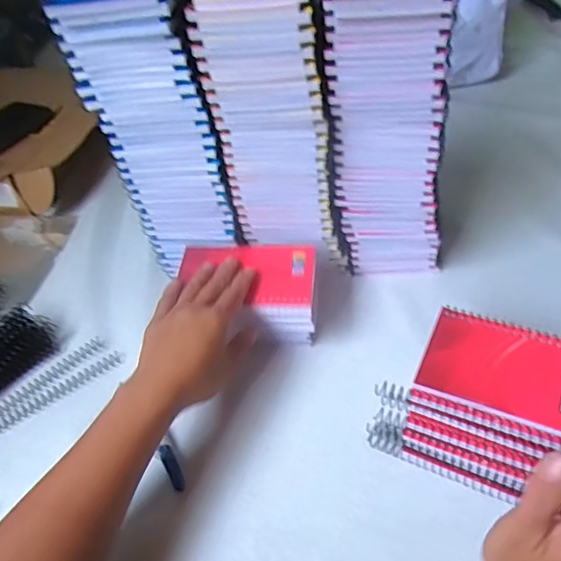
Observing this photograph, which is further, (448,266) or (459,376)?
(448,266)

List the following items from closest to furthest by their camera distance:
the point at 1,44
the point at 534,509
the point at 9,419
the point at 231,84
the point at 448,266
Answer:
the point at 534,509, the point at 231,84, the point at 9,419, the point at 448,266, the point at 1,44

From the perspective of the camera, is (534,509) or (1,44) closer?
(534,509)

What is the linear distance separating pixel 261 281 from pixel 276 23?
8.08 inches

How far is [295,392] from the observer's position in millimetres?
452

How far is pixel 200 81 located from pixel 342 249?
212 mm

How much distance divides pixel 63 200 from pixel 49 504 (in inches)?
18.66

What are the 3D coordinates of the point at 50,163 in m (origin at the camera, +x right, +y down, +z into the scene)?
(-0.293, -0.146, 0.665)

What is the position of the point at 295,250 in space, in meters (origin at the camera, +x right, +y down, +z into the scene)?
(0.015, -0.028, 0.500)

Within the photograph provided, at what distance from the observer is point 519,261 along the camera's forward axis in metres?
0.548

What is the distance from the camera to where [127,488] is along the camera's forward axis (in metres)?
0.337

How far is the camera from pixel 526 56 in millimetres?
873

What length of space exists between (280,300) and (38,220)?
40.5cm

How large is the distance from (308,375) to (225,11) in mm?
298

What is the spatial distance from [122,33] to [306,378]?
31.0cm

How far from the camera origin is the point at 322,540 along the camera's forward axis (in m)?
0.357

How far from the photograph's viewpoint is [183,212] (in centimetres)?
49.8

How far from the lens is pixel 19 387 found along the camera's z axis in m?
0.479

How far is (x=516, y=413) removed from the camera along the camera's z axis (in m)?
0.335

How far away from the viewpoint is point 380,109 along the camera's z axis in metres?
0.419

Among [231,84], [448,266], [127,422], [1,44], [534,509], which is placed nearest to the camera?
[534,509]

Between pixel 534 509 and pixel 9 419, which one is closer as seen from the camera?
pixel 534 509

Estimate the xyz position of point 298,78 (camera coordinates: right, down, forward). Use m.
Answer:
(0.014, -0.151, 0.396)
